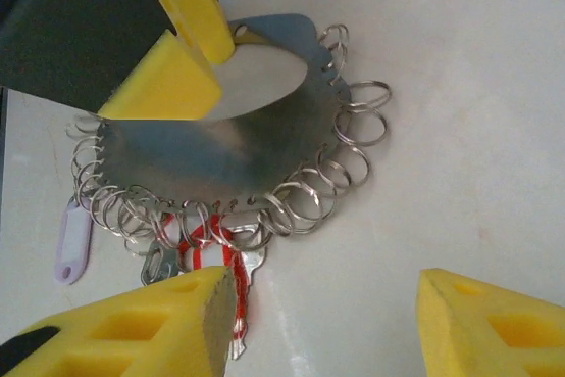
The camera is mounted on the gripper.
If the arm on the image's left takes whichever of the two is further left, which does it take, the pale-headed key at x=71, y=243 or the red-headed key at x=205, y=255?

the pale-headed key

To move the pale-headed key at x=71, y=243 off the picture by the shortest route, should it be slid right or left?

left

